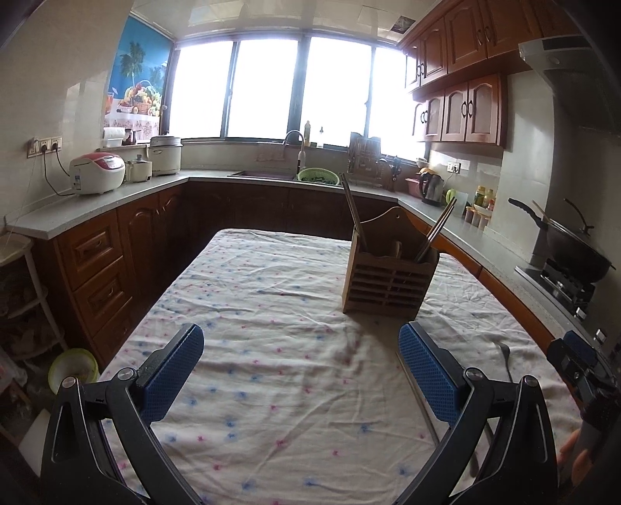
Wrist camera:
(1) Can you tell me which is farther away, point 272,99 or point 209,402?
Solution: point 272,99
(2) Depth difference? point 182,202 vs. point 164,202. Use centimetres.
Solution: 22.1
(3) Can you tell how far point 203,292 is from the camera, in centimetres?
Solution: 41.4
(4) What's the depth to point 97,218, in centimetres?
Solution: 70.9
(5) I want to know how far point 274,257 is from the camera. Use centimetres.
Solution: 57.6
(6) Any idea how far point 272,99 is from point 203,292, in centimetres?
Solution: 212.4
